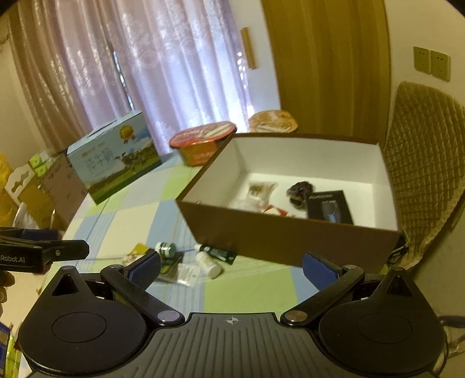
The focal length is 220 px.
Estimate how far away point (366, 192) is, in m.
0.411
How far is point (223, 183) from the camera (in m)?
0.481
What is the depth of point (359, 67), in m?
0.578
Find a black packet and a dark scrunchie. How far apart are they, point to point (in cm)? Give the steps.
Black packet: pixel (330, 206), depth ≈ 35.3 cm
Dark scrunchie: pixel (299, 189), depth ≈ 42.2 cm
Gap across the image ≈ 4.8 cm
Depth gap = 42.2 − 35.3 = 6.9 cm
Distance = √(gap across the image² + depth gap²) = √(4.8² + 6.9²) = 8.4 cm
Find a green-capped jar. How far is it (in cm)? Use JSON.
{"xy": [165, 249], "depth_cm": 38.4}
